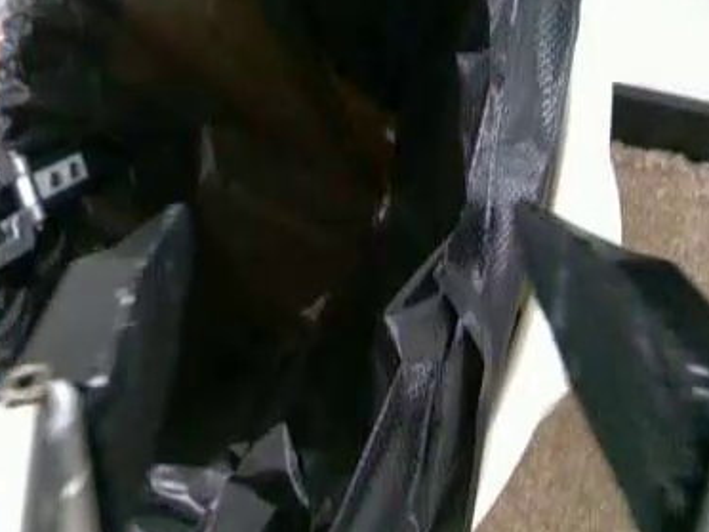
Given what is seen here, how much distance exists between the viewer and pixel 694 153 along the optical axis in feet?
1.913

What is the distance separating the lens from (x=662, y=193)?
58.1cm

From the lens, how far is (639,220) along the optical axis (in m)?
0.576

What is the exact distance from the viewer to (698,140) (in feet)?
1.878

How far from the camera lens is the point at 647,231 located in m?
0.571

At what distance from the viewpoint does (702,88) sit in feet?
1.777
